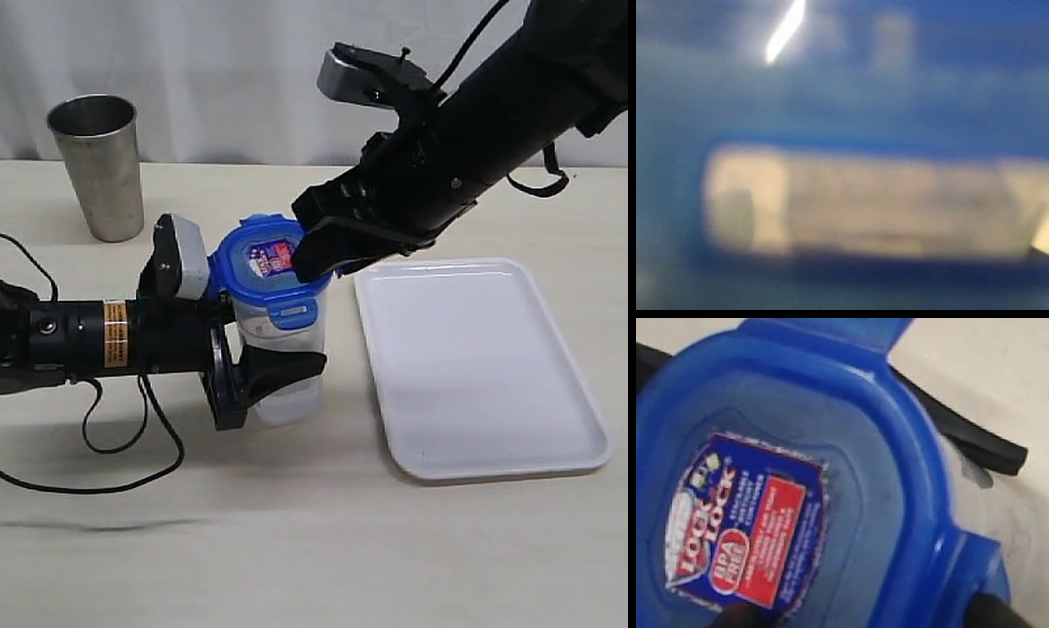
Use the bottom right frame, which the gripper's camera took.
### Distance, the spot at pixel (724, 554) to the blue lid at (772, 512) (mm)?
My estimate is 13 mm.

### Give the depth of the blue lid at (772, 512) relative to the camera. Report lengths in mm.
That's 122 mm.

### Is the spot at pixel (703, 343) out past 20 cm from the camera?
No

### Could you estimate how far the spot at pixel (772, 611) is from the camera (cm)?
Looks like 12.1 cm.

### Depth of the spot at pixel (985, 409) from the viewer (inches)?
Maybe 10.8 in.

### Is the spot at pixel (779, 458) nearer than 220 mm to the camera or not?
Yes

